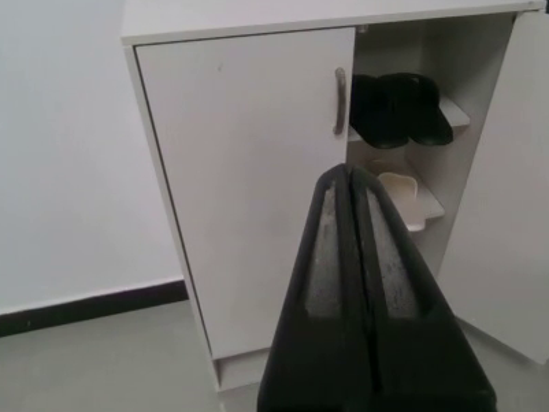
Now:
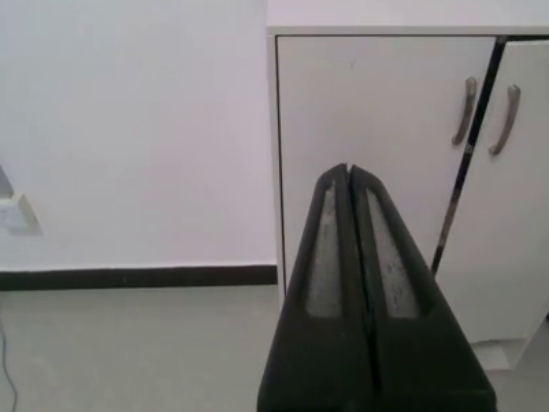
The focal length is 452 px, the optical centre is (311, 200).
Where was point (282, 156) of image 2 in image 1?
[164, 168]
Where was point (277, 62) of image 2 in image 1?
[139, 72]
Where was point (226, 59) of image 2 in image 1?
[101, 74]
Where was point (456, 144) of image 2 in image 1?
[338, 134]
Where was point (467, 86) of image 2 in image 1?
[337, 77]
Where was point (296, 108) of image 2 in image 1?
[169, 118]
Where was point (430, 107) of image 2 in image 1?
[306, 101]
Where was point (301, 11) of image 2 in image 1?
[159, 18]
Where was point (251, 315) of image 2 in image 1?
[173, 336]
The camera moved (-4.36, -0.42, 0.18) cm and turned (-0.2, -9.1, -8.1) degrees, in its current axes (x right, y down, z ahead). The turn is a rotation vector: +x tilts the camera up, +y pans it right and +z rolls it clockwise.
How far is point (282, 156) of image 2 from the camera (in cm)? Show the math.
In image 1: (164, 168)
Lens distortion: small
With the camera's turn undone = (164, 168) rotated by (0.2, 9.1, 8.1) degrees = (246, 153)
Shift in x = 246 - 282 = -36 px
Pixels from centre = 246 - 311 = -65 px
Depth = (focal length * move right - pixels from centre * move ahead) / shift = (452 * (-4.36) - (-65) * 0.18) / (-36) = (-1970.72 - (-11.7)) / (-36) = -1959.02 / (-36) = 54.4 cm
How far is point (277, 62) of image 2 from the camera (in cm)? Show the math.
In image 1: (139, 72)
Lens distortion: small
With the camera's turn undone = (139, 72) rotated by (0.2, 9.1, 8.1) degrees = (235, 59)
Shift in x = 235 - 277 = -42 px
Pixels from centre = 235 - 311 = -76 px
Depth = (focal length * move right - pixels from centre * move ahead) / shift = (452 * (-4.36) - (-76) * 0.18) / (-42) = (-1970.72 - (-13.68)) / (-42) = -1957.04 / (-42) = 46.6 cm
